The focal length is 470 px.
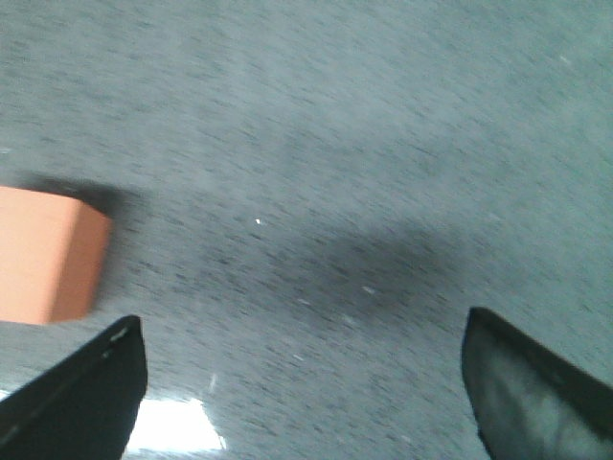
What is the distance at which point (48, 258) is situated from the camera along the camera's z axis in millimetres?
216

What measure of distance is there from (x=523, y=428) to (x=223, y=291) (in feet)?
0.707

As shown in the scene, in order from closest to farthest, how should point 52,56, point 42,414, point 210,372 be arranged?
point 42,414 < point 210,372 < point 52,56

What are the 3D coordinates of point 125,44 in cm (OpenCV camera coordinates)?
(-11.3, -11.1, 30.4)

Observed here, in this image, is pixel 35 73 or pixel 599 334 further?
pixel 599 334

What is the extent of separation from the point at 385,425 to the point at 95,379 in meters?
0.234

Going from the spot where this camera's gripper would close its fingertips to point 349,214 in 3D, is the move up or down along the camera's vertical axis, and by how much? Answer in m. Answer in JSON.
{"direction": "up", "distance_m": 0.035}

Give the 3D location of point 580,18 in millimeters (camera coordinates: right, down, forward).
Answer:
(209, -151, 358)

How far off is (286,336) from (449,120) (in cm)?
18.3

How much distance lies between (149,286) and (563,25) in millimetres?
347

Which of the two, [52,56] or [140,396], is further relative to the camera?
[52,56]

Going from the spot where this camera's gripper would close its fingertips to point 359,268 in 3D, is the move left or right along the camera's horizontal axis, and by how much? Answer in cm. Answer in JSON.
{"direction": "right", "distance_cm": 3.3}

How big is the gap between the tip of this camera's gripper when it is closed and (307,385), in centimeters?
17.8

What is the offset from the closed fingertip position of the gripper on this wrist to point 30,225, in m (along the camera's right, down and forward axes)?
(-0.128, -0.029, 0.101)

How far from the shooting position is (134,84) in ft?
0.984

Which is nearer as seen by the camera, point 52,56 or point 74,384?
point 74,384

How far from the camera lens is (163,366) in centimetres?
27.2

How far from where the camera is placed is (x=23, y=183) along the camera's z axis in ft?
0.917

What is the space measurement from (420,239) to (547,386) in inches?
9.09

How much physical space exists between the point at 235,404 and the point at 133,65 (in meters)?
0.218

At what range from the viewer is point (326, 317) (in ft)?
0.953

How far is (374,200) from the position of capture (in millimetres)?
309

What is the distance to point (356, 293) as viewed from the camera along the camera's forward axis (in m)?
0.296

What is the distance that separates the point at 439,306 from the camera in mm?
302

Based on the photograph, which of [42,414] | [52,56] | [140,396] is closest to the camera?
[42,414]

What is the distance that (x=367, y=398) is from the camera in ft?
0.936

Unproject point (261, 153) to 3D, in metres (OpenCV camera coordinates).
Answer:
(-0.027, -0.042, 0.304)
